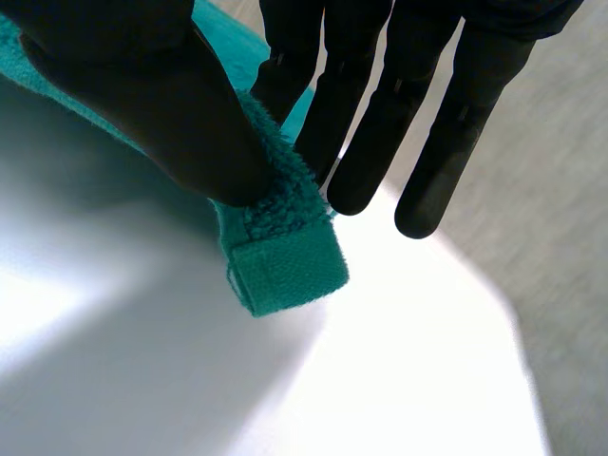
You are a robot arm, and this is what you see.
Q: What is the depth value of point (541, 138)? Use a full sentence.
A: The distance between the lens and point (541, 138) is 19.8 inches.
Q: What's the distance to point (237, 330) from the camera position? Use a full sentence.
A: The distance between the lens and point (237, 330) is 8.9 inches.
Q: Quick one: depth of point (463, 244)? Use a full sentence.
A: The range from the camera to point (463, 244) is 23.4 inches.
